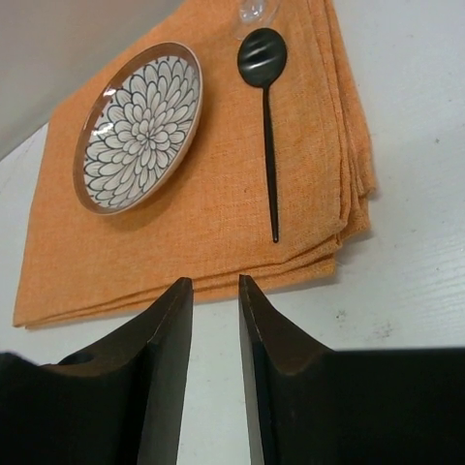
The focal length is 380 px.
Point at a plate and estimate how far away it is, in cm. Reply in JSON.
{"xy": [139, 127], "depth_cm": 45.2}
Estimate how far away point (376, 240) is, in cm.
26.2
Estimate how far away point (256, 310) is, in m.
0.104
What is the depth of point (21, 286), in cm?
49.2
